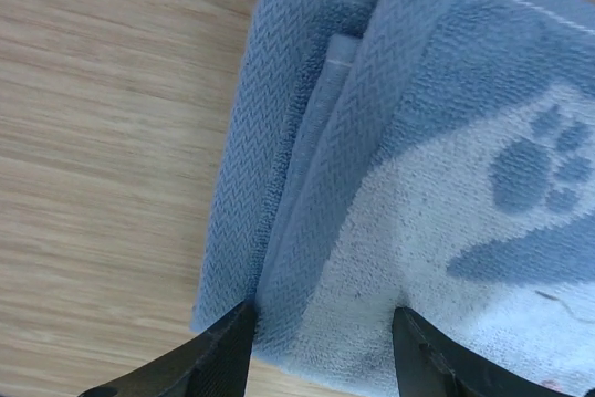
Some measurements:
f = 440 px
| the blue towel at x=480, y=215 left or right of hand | right |
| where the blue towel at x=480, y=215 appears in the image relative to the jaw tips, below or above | above |
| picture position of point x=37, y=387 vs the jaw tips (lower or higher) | lower |
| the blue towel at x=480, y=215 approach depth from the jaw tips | 1.5cm |
